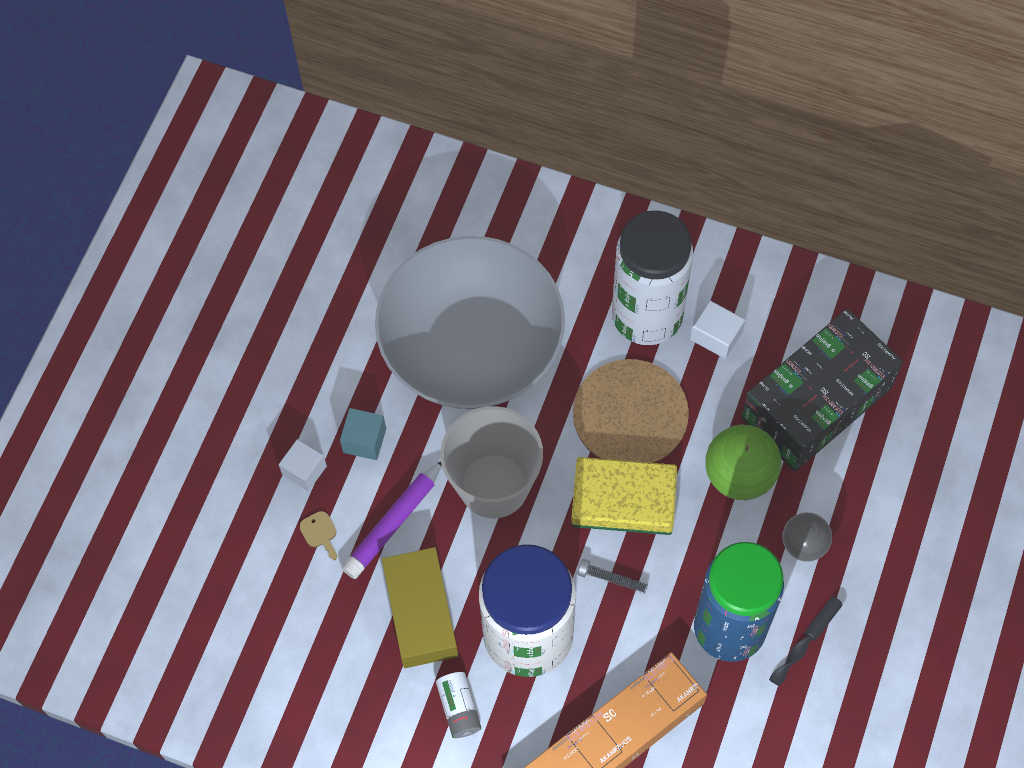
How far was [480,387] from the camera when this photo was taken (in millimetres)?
1711

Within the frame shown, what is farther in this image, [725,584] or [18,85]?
[18,85]

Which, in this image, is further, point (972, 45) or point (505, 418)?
point (972, 45)

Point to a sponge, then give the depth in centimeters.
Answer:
[624, 495], 164.6 centimeters

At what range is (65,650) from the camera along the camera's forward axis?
5.334 feet

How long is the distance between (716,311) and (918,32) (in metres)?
0.332

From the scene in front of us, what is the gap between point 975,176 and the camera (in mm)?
1940

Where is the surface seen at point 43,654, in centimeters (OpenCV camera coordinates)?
(-40.6, 23.4, 162.5)

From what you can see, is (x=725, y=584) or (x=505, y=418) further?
(x=505, y=418)

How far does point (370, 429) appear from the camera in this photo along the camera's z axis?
65.68 inches

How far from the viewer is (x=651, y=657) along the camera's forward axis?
1615mm

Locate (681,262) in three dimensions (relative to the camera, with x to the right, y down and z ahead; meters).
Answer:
(0.145, -0.104, 1.599)

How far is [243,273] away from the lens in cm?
176.7

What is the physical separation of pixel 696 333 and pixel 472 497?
0.904ft

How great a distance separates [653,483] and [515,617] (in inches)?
8.93

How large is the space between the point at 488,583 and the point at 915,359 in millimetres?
485

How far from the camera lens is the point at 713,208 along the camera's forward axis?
2.193 metres

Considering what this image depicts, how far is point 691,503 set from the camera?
5.477ft

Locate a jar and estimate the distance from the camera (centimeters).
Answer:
(527, 610), 148.8 centimeters
